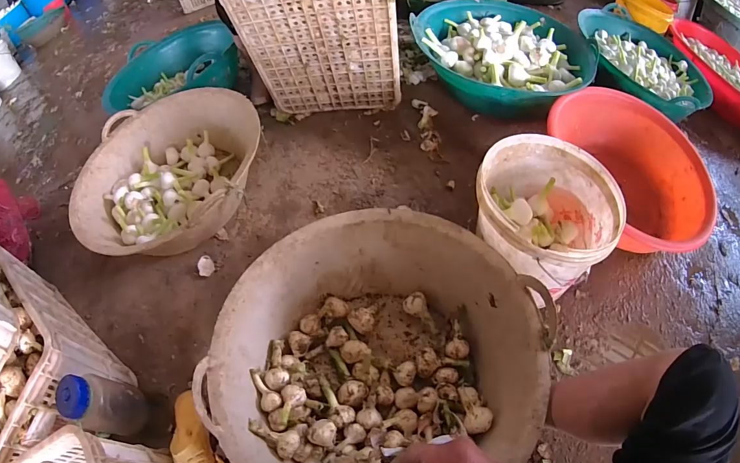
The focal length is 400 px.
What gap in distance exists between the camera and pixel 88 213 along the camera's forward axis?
85.8cm

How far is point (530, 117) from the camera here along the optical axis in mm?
1095

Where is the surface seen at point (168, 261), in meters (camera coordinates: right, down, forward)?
(-0.491, 0.060, 0.886)

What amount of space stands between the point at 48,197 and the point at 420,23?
145.7 centimetres

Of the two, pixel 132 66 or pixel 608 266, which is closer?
pixel 608 266

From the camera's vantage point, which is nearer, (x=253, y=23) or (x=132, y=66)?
(x=253, y=23)

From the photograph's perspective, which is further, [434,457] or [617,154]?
[617,154]

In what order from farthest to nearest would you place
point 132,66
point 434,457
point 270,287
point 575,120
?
point 132,66
point 575,120
point 270,287
point 434,457

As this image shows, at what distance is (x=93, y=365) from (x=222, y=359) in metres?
0.294

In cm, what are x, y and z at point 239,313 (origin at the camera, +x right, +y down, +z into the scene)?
(-21.9, 13.4, 62.9)

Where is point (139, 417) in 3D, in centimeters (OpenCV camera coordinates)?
(-42.1, 32.8, 57.7)

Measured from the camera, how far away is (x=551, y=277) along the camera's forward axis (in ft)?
2.018

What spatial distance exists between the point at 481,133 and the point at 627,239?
1.651 ft

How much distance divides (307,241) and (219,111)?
56.6 centimetres

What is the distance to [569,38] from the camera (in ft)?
3.579

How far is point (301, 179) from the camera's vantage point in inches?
39.33

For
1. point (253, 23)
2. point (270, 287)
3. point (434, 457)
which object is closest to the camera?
point (434, 457)

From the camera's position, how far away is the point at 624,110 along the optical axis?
94.3 centimetres

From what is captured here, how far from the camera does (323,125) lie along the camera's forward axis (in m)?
1.110

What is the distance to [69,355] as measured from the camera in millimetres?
524

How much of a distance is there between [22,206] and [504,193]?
67.20 inches

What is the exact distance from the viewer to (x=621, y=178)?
0.990m

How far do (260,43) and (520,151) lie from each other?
0.617 m
